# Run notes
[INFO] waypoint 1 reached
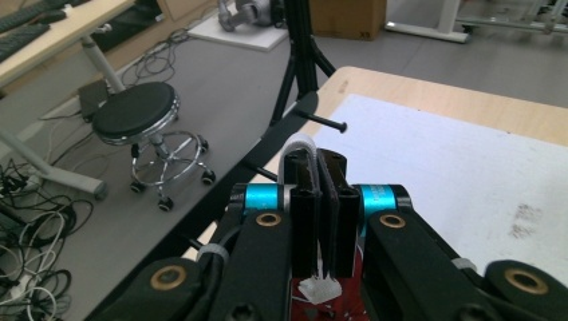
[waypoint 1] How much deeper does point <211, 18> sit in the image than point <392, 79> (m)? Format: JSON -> {"value_m": 1.98}
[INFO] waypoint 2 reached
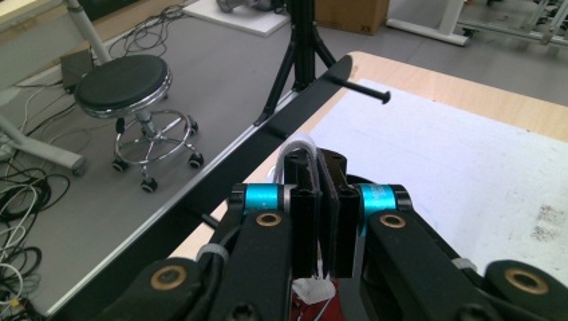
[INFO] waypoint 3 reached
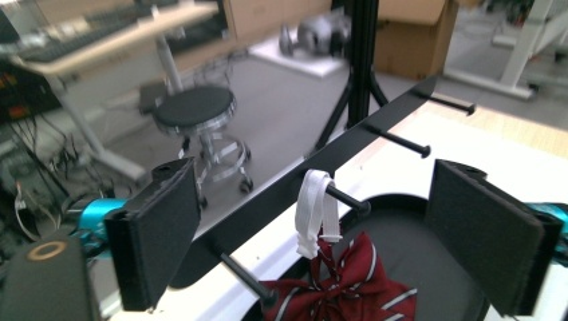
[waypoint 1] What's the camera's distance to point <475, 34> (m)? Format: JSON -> {"value_m": 1.73}
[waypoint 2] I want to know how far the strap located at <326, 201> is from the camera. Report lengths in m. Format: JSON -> {"value_m": 0.08}
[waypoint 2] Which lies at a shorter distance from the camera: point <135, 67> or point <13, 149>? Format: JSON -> {"value": "point <135, 67>"}
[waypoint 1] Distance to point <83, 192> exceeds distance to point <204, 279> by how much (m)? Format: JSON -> {"value_m": 1.36}
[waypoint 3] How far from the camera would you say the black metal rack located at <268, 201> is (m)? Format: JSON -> {"value_m": 0.16}
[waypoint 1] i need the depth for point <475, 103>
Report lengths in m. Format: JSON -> {"value_m": 0.50}
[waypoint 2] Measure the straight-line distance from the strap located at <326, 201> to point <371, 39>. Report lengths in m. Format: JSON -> {"value_m": 1.98}
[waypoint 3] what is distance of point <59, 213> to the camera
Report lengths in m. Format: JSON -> {"value_m": 1.29}
